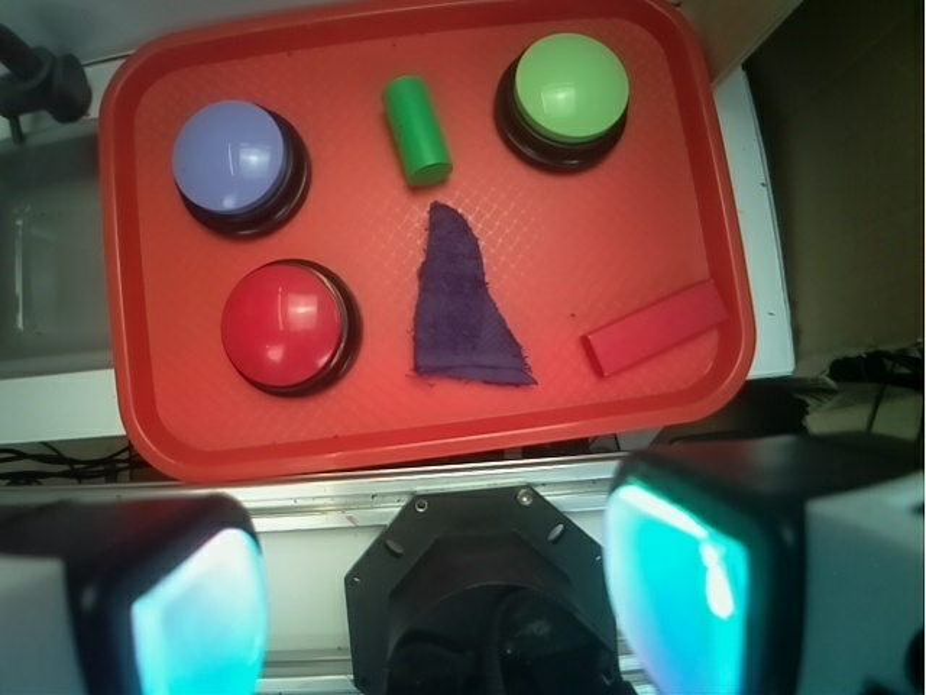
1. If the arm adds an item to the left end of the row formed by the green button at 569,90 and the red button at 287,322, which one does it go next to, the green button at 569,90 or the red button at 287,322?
The red button.
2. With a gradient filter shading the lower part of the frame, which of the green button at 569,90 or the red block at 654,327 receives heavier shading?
The red block.
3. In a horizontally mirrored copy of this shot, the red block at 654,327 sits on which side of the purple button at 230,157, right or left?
Left.
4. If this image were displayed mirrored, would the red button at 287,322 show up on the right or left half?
Right.
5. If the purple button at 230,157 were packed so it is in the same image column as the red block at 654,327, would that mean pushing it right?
Yes.
